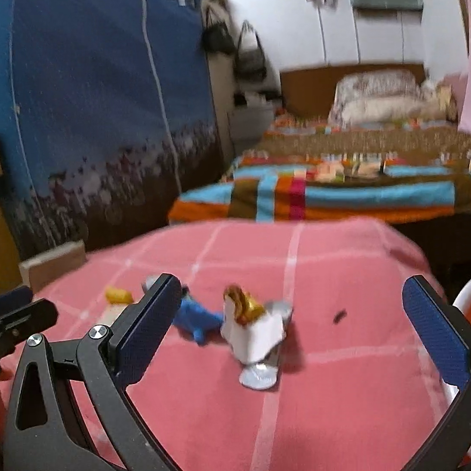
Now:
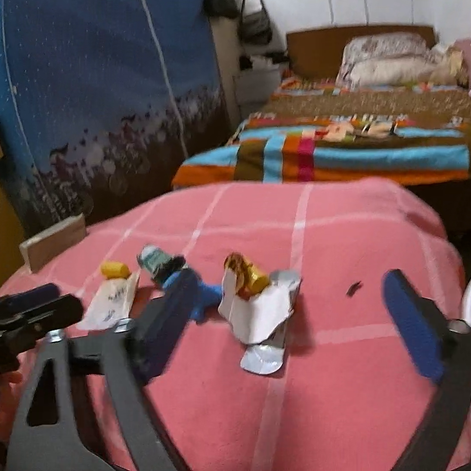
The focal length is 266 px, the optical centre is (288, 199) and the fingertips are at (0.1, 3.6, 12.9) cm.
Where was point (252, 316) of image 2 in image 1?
[249, 340]
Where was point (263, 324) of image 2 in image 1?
[259, 346]
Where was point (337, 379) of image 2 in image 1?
[327, 392]
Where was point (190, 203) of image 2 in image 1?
[188, 238]
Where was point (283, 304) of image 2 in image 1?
[276, 330]
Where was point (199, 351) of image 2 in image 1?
[202, 368]
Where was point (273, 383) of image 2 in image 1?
[269, 397]
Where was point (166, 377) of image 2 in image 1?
[171, 390]
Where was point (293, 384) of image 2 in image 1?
[287, 397]
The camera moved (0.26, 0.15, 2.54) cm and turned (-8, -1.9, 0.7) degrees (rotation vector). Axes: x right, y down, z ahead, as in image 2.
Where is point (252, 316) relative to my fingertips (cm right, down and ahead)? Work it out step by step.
In image 1: (249, 340)
Lens distortion: too large to triangulate
Depth ≈ 15.4 cm
Right of the camera ≈ -2.3 cm
Down from the camera ≈ 7.4 cm
From the fingertips = (right, down, depth) - fingertips = (-2.3, 7.4, 15.4) - (0.1, 3.6, 12.9) = (-2.4, 3.8, 2.5) cm
Between the fingers? no
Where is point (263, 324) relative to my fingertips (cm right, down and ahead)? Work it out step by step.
In image 1: (259, 346)
Lens distortion: too large to triangulate
Depth ≈ 14.6 cm
Right of the camera ≈ -1.5 cm
Down from the camera ≈ 7.5 cm
From the fingertips = (right, down, depth) - fingertips = (-1.5, 7.5, 14.6) - (0.1, 3.6, 12.9) = (-1.6, 3.9, 1.7) cm
Between the fingers? no
